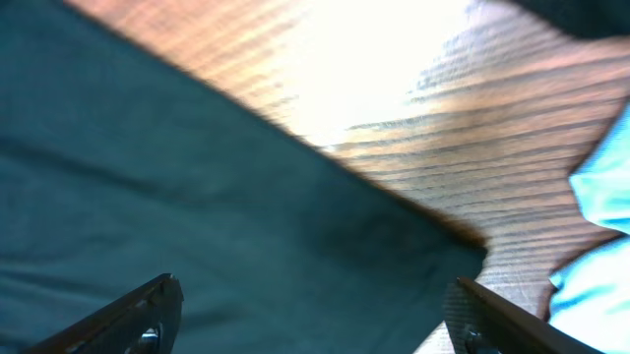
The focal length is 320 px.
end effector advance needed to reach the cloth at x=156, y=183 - 0.141 metres
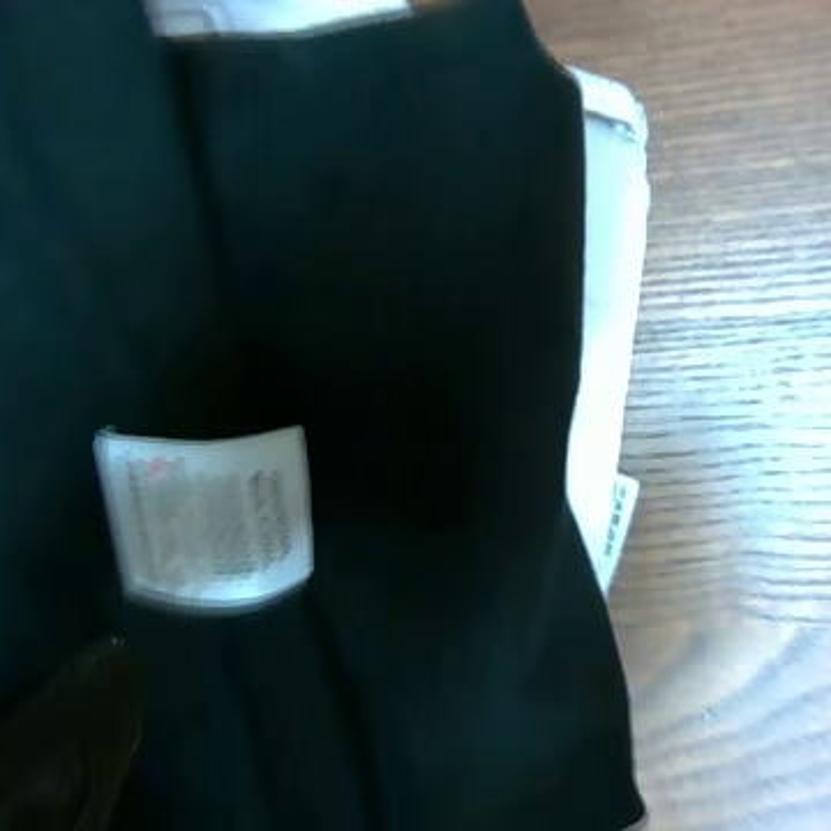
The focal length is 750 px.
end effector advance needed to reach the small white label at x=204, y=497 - 0.026 metres
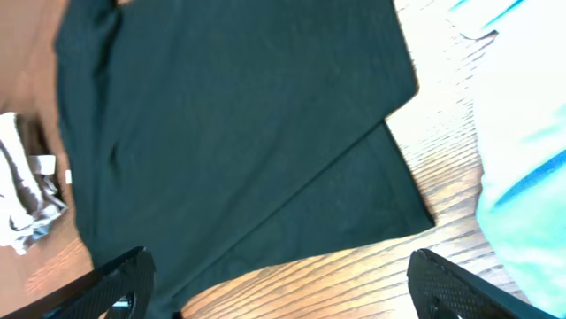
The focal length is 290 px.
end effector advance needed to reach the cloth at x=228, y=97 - 0.243 metres
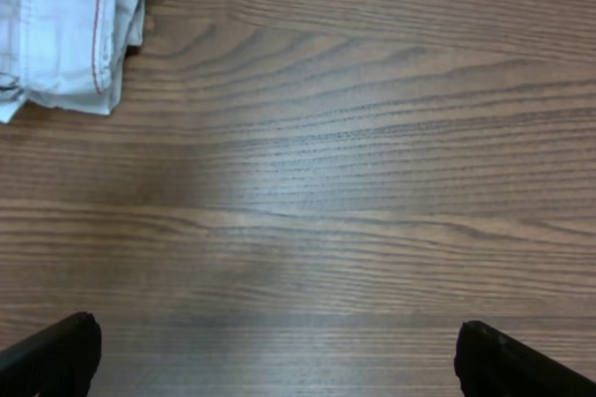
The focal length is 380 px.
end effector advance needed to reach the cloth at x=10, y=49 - 0.104 metres
